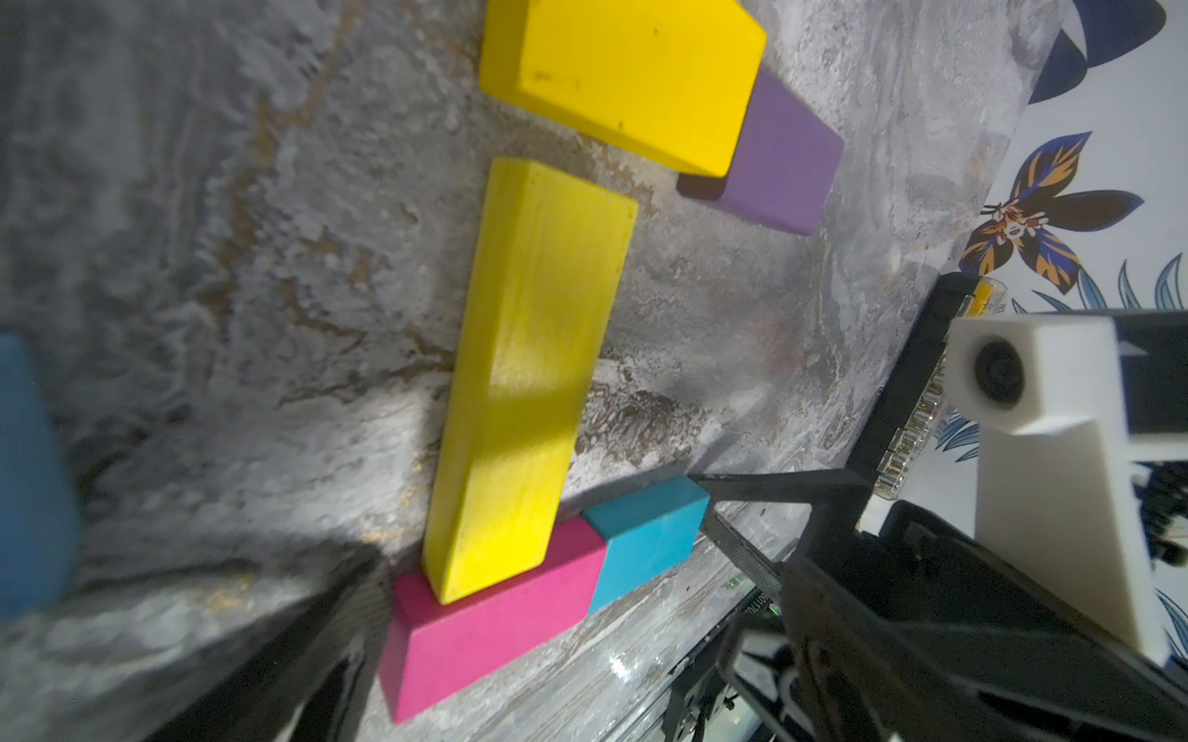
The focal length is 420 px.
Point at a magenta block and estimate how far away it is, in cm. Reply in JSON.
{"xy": [451, 642], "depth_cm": 9.9}
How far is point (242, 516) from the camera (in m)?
0.071
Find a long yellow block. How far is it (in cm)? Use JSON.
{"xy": [554, 233], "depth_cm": 7.5}
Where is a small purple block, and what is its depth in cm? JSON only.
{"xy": [773, 189], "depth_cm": 11.5}
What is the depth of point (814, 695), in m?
0.084
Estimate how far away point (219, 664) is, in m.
0.078
